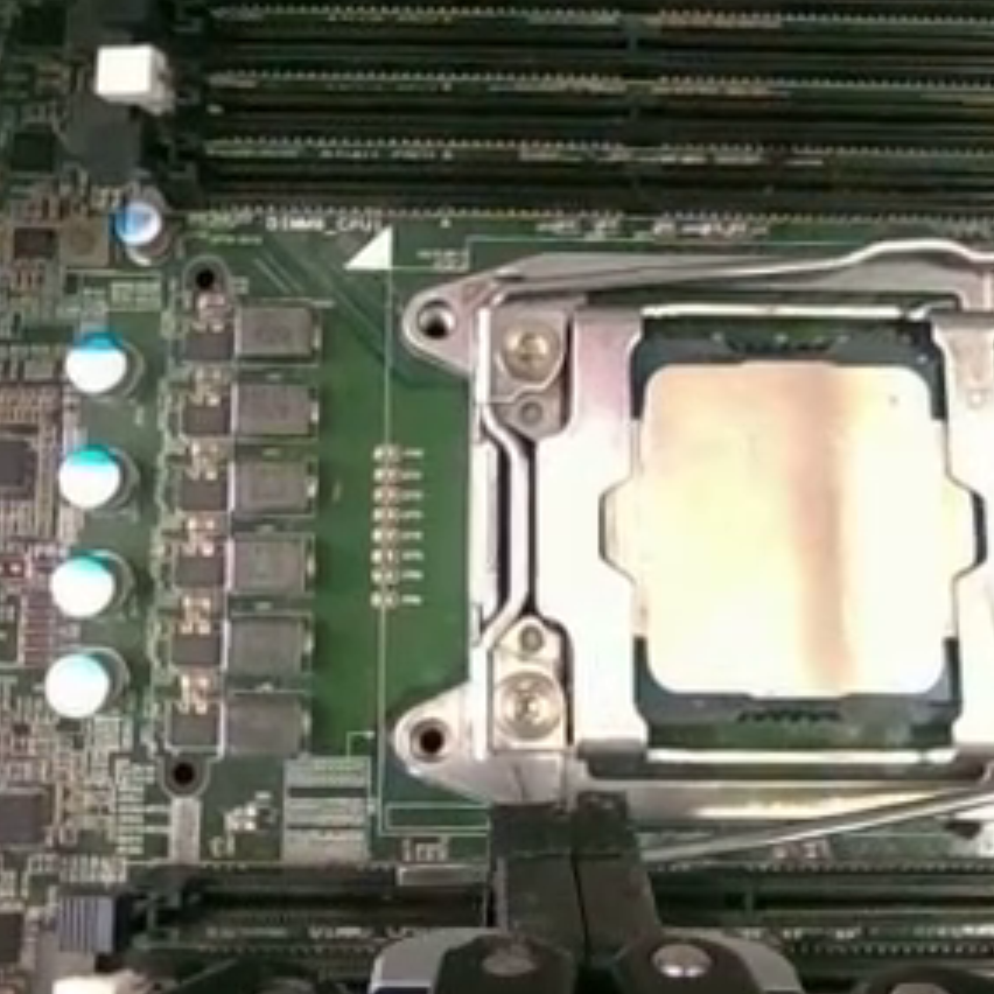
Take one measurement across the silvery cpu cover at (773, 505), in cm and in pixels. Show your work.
Physical span ≈ 7.7 cm
Edge pixels: (762, 258), (788, 842)
Apparent span = sqrt((788 - 762)^2 + (842 - 258)^2) = 585 px
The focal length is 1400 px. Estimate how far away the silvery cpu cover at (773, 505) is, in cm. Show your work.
Distance = focal length * physical span / apparent span = 1400 * 7.7 / 585 = 18.4 cm
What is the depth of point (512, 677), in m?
0.178
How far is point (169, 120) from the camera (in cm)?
18.8
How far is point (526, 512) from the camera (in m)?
0.183
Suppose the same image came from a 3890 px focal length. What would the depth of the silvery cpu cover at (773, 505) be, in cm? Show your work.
Distance = focal length * physical span / apparent span = 3890 * 7.7 / 585 = 51.2 cm
